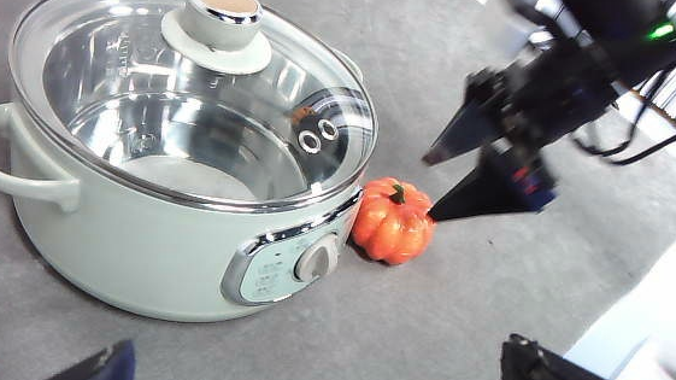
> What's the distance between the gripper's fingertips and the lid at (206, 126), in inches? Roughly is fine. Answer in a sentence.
Distance from the claw tips to the lid at (206, 126) is estimated at 16in.
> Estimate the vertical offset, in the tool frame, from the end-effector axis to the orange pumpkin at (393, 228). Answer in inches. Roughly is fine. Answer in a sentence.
In gripper coordinates, the vertical correction needed to align with the orange pumpkin at (393, 228) is 3in down.
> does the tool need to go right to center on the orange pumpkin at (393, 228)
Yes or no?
Yes.
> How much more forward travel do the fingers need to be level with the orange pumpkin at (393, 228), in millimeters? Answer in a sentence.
The remaining forward travel before the fingers are even with the orange pumpkin at (393, 228) is 347mm.
